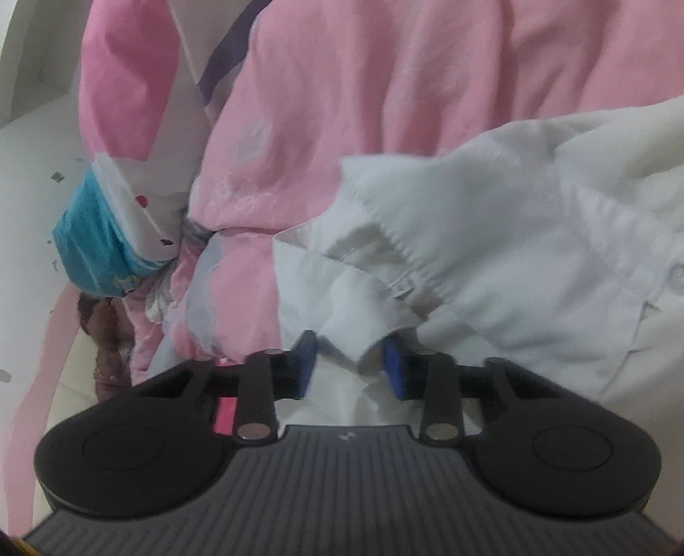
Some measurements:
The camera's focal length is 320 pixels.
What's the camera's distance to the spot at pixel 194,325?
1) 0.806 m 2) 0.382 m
2
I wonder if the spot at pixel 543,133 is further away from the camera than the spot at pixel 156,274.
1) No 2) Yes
1
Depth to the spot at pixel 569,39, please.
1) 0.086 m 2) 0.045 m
1
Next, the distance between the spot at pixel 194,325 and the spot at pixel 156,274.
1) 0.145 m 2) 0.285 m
2
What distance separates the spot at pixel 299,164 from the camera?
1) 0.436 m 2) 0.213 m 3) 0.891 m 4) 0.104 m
2
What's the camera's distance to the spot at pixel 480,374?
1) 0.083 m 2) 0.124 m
1
